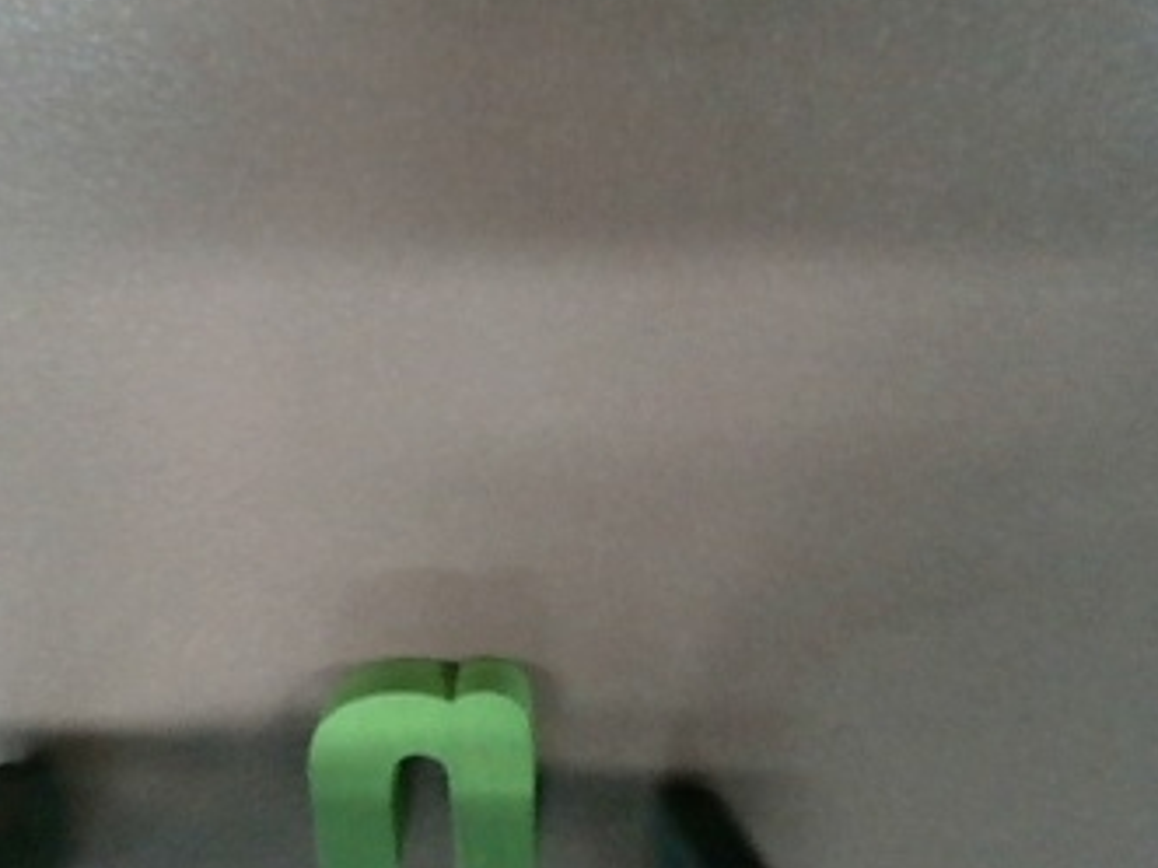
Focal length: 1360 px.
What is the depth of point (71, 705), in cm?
15.2
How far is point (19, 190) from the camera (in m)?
0.14
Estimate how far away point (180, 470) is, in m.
0.14
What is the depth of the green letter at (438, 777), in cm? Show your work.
True span ≈ 2.4 cm
Edges: (309, 780), (536, 775)
Apparent span = √((536 - 309)² + (780 - 775)²) = 227 px
Depth = focal length × true span / apparent span = 1360 × 2.4 / 227 = 14.4 cm
